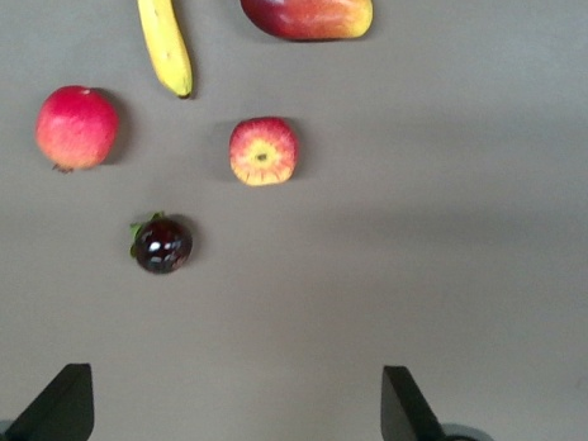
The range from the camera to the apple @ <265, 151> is eighteen inches.
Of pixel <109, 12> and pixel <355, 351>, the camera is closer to pixel <109, 12>.
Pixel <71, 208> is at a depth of twenty-one inches.
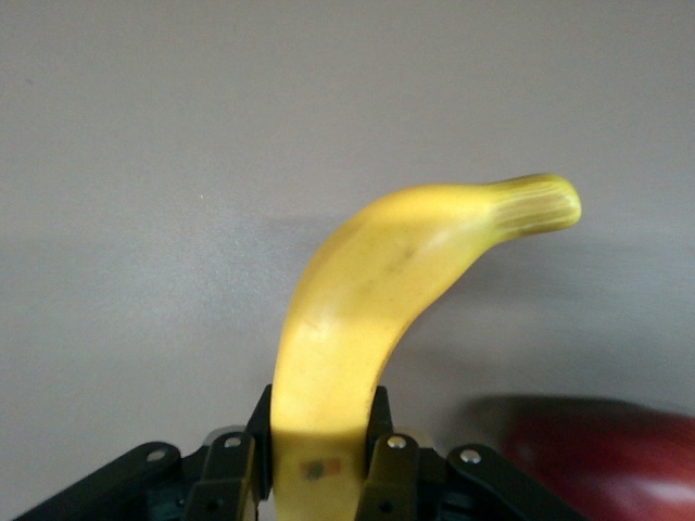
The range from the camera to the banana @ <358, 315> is five inches.
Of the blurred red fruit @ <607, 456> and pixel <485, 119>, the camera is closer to the blurred red fruit @ <607, 456>.
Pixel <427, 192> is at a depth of five inches.
